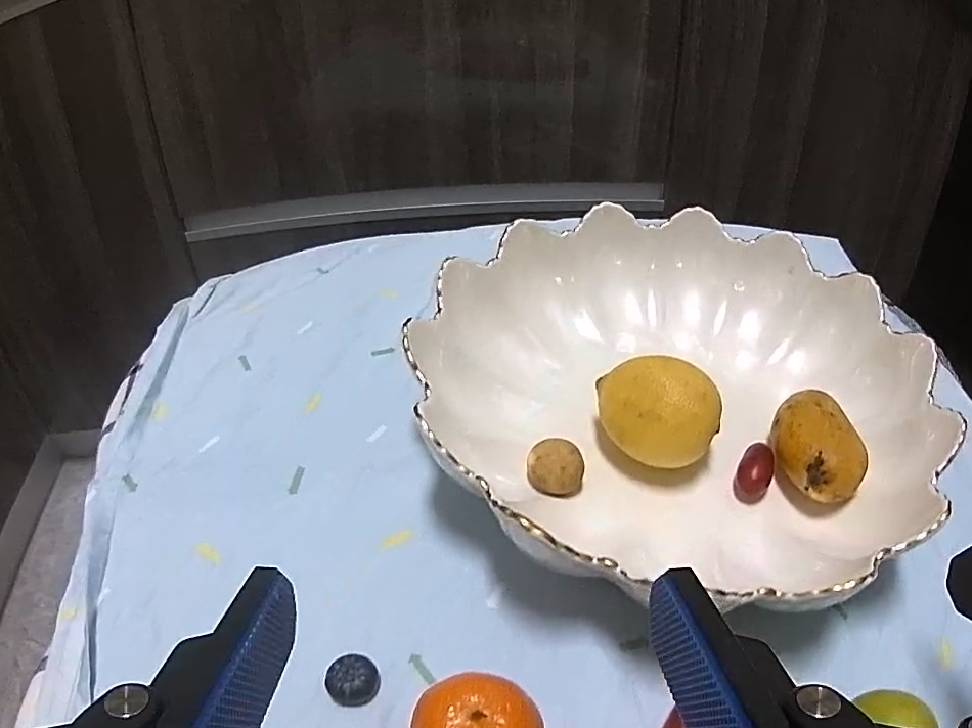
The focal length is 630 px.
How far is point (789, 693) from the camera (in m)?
0.07
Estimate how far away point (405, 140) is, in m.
0.64
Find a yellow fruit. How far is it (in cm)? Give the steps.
Location: (658, 405)
Opposite edges: (658, 355), (658, 467)
Apparent size = 467 - 355 = 112 px
True size ~ 5.3 cm
Depth = focal length * true size / apparent size = 630 * 5.3 / 112 = 29.8 cm
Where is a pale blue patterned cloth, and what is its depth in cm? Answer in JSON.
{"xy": [260, 437], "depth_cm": 33.3}
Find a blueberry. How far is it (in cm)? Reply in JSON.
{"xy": [351, 677], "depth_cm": 22.6}
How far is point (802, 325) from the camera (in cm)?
34.7
